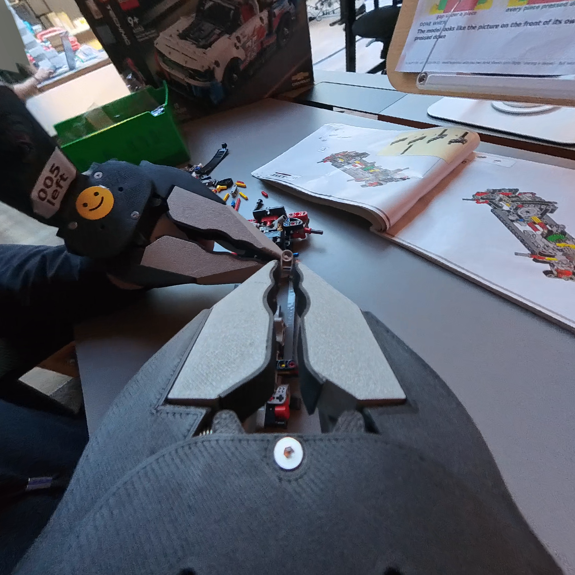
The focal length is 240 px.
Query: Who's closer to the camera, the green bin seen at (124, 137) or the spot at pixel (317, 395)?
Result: That would be the spot at pixel (317, 395).
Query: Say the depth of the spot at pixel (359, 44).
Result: Somewhere near 285.4 cm.
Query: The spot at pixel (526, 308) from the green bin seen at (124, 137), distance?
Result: Around 63.2 cm, point to point.
